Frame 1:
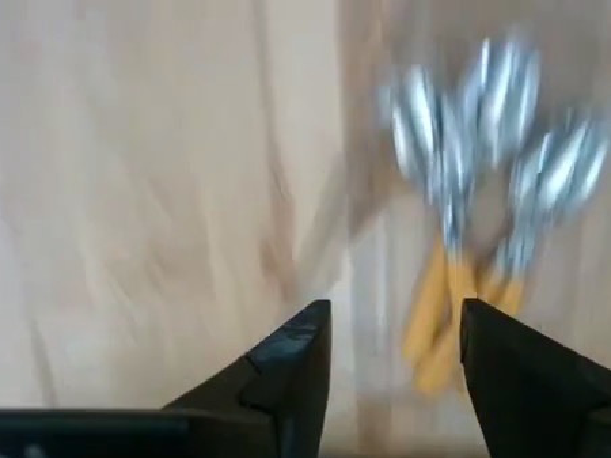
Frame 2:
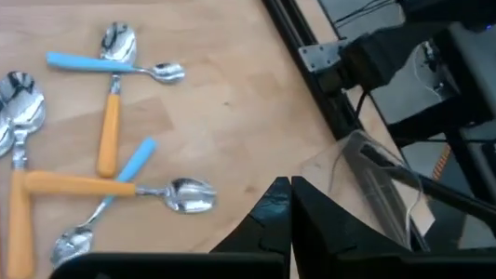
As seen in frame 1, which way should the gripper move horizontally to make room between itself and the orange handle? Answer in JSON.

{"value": "left"}

